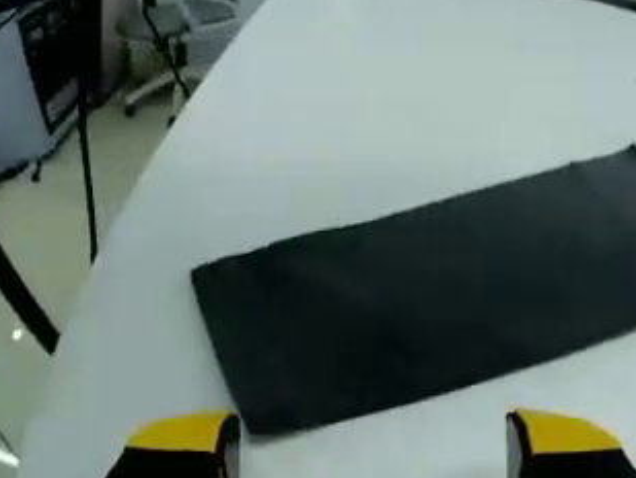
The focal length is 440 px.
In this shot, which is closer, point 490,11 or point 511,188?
point 511,188

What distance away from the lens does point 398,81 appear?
0.365 m

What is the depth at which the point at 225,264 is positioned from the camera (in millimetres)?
209

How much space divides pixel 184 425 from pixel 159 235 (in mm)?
145

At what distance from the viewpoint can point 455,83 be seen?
363mm

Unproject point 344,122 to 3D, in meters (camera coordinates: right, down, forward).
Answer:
(0.018, -0.084, 0.310)

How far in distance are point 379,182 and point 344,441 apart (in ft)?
0.512

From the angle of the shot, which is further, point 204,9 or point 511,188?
point 204,9

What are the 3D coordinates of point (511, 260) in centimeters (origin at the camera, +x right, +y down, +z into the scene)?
(9.6, 1.2, 20.4)

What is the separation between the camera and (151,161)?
283 millimetres

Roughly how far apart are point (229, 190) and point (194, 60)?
206.9cm

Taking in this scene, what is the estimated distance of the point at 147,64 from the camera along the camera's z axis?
212.4cm

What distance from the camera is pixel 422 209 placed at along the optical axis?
23.6 cm

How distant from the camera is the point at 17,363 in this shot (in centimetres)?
104.1

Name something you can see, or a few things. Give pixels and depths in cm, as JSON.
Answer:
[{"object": "dark grey sleeve", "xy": [476, 285], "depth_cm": 19.4}]

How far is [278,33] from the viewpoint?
0.476 m

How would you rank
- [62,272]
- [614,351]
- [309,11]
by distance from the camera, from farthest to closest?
[62,272] → [309,11] → [614,351]

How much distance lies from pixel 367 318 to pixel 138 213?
5.81 inches
